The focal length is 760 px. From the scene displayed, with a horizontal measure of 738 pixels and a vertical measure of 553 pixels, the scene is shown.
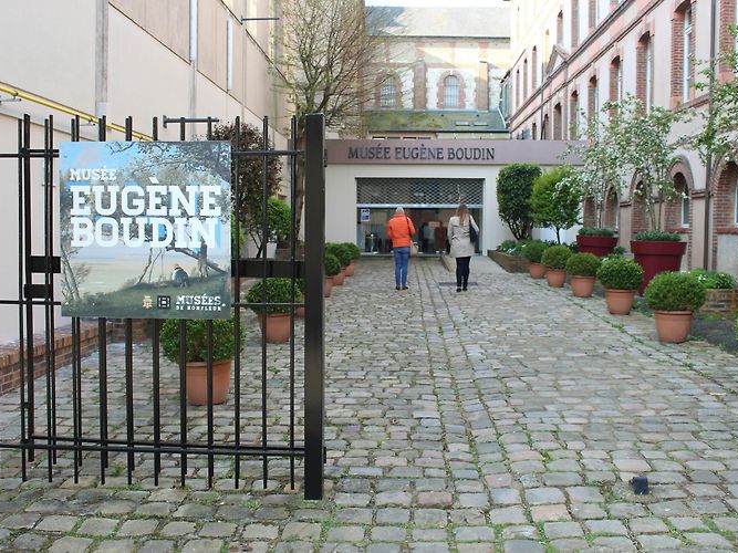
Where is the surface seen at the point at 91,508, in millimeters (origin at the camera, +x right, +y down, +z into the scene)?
(-1604, 1339, 4411)

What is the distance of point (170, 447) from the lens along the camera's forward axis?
477cm

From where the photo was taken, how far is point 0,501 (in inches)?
177

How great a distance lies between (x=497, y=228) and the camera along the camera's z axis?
94.0 feet

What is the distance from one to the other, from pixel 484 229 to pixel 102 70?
64.9 ft

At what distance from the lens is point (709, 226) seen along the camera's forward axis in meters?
15.1

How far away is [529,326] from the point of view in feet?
36.5

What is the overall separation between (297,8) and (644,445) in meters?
22.0

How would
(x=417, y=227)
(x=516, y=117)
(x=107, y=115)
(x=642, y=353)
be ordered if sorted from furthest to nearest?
(x=516, y=117) → (x=417, y=227) → (x=107, y=115) → (x=642, y=353)

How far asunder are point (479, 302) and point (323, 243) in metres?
9.85

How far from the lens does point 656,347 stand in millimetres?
9318

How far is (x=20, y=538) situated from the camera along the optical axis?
13.2 feet

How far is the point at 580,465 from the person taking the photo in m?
5.07

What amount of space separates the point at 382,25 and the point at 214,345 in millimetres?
24089

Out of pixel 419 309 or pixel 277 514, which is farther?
pixel 419 309

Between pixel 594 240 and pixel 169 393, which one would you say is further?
pixel 594 240

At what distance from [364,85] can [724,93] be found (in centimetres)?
1890

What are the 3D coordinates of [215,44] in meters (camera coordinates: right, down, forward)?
(-3.60, -5.43, 17.88)

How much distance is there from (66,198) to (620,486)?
3.77 meters

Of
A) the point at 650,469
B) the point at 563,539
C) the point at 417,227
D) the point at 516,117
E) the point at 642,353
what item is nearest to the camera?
the point at 563,539

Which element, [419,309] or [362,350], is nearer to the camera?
[362,350]

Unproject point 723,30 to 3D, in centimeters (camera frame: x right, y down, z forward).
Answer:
(690, -480, 1488)

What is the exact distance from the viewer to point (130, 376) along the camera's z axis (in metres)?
4.69
